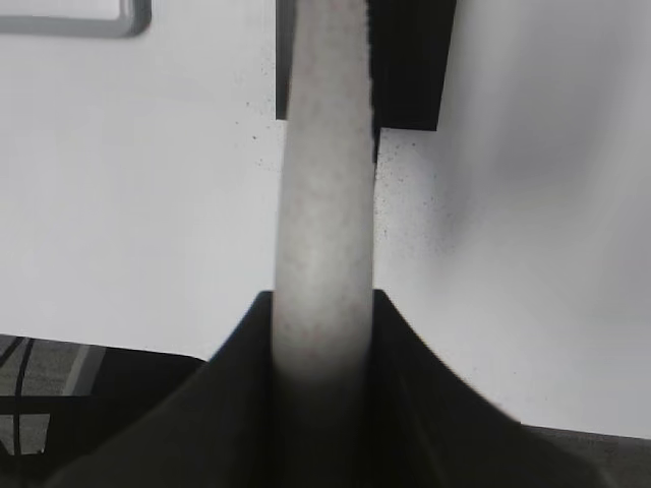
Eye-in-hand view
direct distance the handle @ (323, 183)–the stand @ (412, 61) ... 16.4cm.
the handle @ (323, 183) depth estimate ... 8.3cm.
depth to the stand @ (412, 61) ... 22.7cm.
distance pixel (21, 82) to pixel (33, 110) ... 1.4cm.
